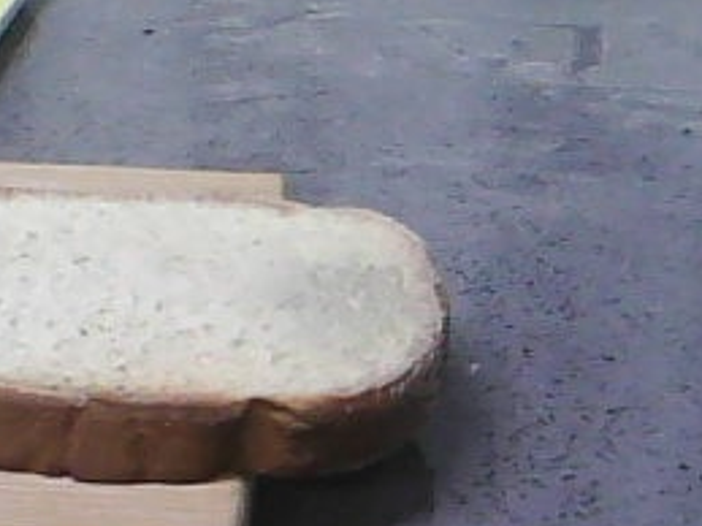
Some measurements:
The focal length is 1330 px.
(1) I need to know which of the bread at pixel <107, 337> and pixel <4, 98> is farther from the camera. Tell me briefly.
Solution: Pixel <4, 98>, I'd say.
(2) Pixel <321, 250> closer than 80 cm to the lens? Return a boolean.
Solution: True
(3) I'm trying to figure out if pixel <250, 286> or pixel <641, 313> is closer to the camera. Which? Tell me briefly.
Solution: It's pixel <250, 286>.
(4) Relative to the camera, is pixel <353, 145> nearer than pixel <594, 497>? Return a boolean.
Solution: False
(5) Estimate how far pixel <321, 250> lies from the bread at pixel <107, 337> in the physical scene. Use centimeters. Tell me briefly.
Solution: Around 6 cm, point to point.
